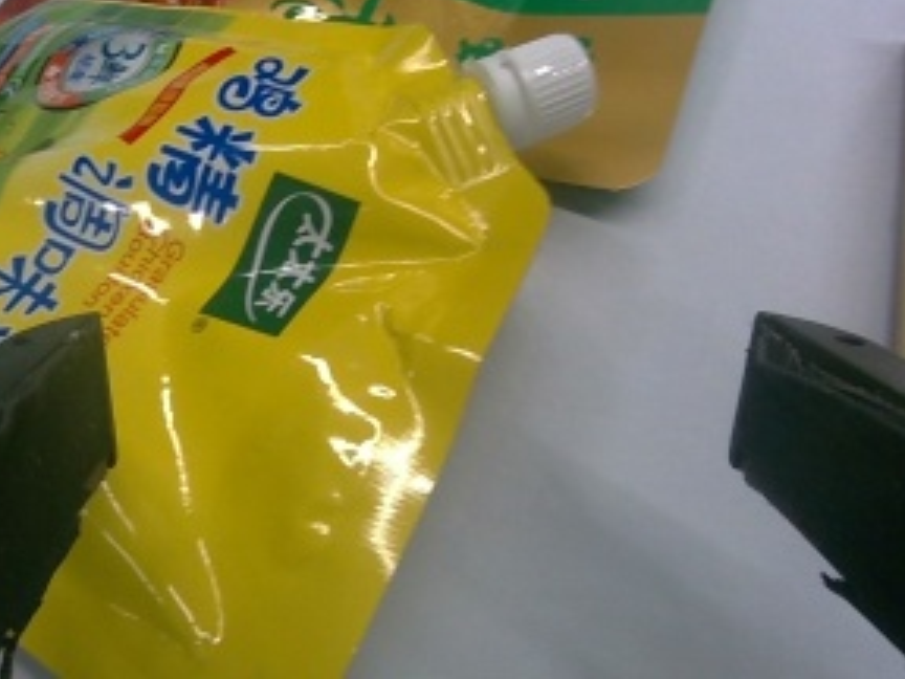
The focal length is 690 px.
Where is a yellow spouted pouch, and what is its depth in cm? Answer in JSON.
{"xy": [234, 180], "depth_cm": 14.2}
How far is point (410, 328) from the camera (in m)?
0.129
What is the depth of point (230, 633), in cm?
11.2
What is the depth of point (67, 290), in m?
0.139
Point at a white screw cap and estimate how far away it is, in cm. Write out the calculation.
Position in the image: (538, 77)
Opposite edges: (495, 107), (588, 60)
Apparent span = sqrt((588 - 495)^2 + (107 - 60)^2) = 104 px
Physical span: about 2.3 cm
Distance = focal length * physical span / apparent span = 690 * 2.3 / 104 = 15.3 cm
